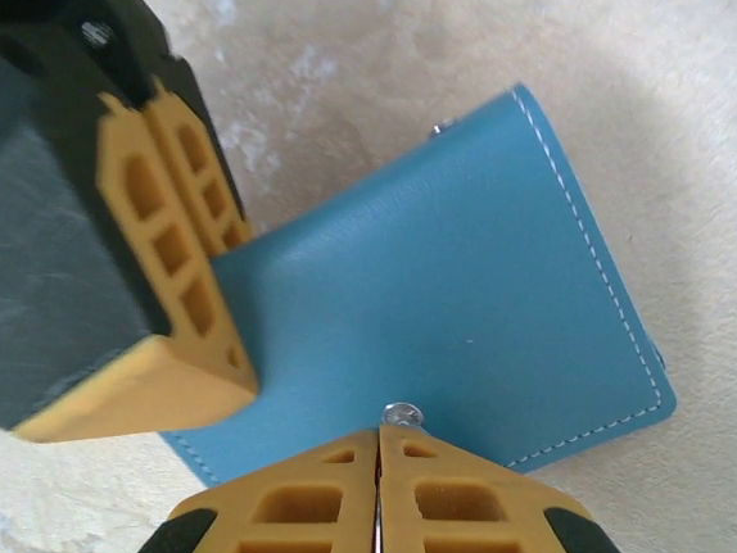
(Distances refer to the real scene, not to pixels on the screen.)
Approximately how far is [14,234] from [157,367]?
2.7cm

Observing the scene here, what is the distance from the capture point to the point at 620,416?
102mm

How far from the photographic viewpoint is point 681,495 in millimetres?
107

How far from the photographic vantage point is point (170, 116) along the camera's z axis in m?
0.098

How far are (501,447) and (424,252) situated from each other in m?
0.046

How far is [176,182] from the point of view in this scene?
0.098m

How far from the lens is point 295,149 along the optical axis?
15.7cm

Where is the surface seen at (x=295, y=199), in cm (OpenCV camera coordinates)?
(-2.2, -2.4, 15.5)

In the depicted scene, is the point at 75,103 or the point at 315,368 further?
the point at 315,368

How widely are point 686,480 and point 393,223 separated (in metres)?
0.084

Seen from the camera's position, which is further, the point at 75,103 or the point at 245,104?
the point at 245,104

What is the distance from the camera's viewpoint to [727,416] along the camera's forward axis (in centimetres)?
10.4

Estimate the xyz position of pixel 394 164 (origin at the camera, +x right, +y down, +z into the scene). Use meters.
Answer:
(0.005, -0.020, 0.092)

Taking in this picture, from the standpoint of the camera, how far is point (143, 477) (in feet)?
0.568

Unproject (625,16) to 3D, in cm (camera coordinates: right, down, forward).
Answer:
(6.2, -6.3, 11.9)

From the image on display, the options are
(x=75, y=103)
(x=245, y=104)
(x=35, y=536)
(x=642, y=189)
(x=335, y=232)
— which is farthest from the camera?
(x=35, y=536)

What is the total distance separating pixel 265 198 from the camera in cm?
16.1

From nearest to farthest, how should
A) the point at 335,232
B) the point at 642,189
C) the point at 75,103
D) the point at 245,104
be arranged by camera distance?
1. the point at 75,103
2. the point at 335,232
3. the point at 642,189
4. the point at 245,104

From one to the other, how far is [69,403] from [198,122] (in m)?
0.063

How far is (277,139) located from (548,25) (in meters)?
0.085

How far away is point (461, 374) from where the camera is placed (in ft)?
0.333

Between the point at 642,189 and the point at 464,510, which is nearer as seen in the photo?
the point at 464,510

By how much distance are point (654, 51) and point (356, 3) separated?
8.5 centimetres
